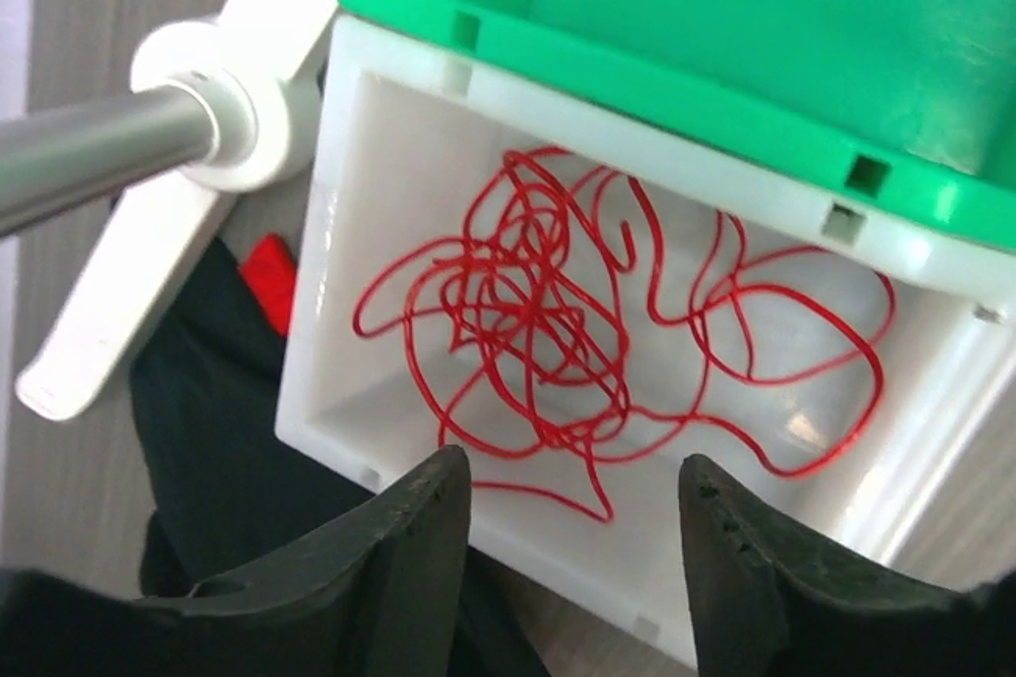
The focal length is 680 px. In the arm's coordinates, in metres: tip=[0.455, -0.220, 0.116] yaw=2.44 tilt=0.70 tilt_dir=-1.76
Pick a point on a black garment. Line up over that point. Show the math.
Black garment: at (244, 492)
Where the gripper would land: (675, 363)
Offset right in the picture ≈ -0.179 m
Offset up in the picture ≈ -0.067 m
Picture right, in the arm's axes = (cos(yaw), sin(yaw)) = (cos(2.44), sin(2.44)) = (-0.764, 0.645)
Picture up, in the arm's axes = (-sin(yaw), cos(yaw)) = (-0.645, -0.764)
Move = offset right * picture right + offset up * picture up = -0.179 * (-0.764, 0.645) + (-0.067) * (-0.645, -0.764) = (0.180, -0.064) m
Target = tip + move = (0.455, -0.220) + (0.180, -0.064) = (0.635, -0.284) m
Distance to move = sqrt(0.180^2 + (-0.064)^2) = 0.191 m
Already lined up (within 0.02 m)? 0.191 >= 0.02, so no
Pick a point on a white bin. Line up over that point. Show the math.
White bin: at (428, 113)
Where the gripper would land: (675, 363)
Offset right in the picture ≈ -0.056 m
Offset up in the picture ≈ 0.077 m
Picture right, in the arm's axes = (cos(yaw), sin(yaw)) = (cos(2.44), sin(2.44)) = (-0.764, 0.645)
Picture up, in the arm's axes = (-sin(yaw), cos(yaw)) = (-0.645, -0.764)
Move = offset right * picture right + offset up * picture up = -0.056 * (-0.764, 0.645) + 0.077 * (-0.645, -0.764) = (-0.007, -0.095) m
Target = tip + move = (0.455, -0.220) + (-0.007, -0.095) = (0.448, -0.315) m
Distance to move = sqrt((-0.007)^2 + (-0.095)^2) = 0.095 m
Already lined up (within 0.02 m)? 0.095 >= 0.02, so no
